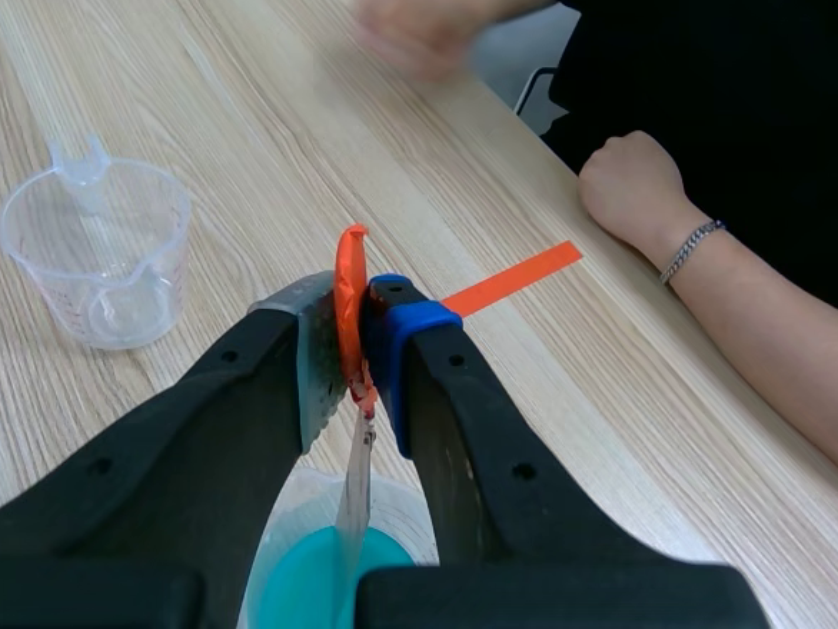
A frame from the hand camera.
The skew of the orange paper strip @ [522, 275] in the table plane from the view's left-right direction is 33°.
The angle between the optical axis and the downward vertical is 33°.
